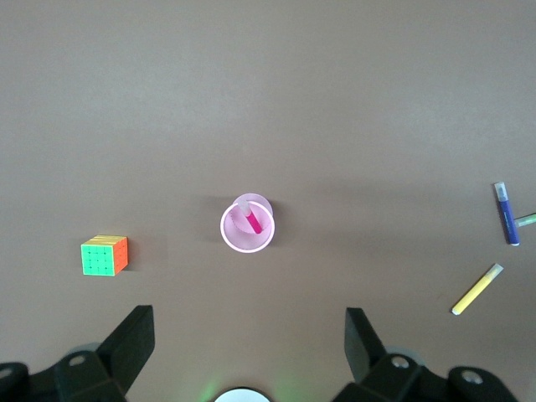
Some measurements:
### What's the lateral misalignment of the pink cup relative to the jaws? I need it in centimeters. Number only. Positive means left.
4.9

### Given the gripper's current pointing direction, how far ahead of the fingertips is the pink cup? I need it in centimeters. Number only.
44.0

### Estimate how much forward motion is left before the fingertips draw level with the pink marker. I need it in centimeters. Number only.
44.9

